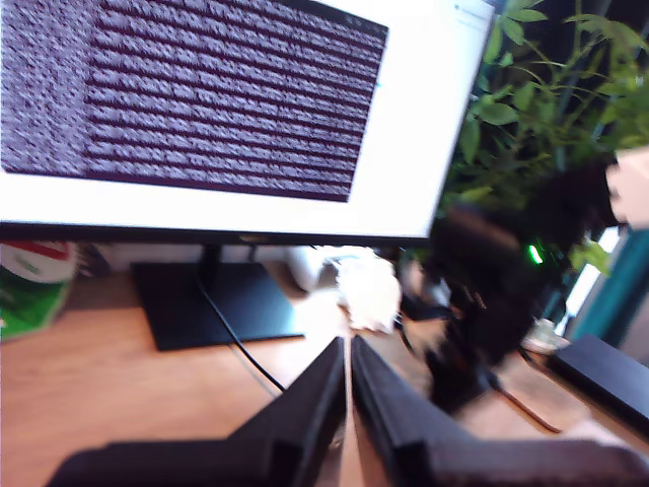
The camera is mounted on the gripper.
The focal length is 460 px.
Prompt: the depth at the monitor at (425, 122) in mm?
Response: 584 millimeters

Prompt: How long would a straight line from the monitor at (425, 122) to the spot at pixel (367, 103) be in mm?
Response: 95 millimeters

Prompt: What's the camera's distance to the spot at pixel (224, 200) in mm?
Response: 488 millimeters

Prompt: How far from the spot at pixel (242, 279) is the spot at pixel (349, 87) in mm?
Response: 307 millimeters

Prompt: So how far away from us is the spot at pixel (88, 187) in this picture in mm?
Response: 423 millimeters

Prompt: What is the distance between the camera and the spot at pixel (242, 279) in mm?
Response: 661 millimeters

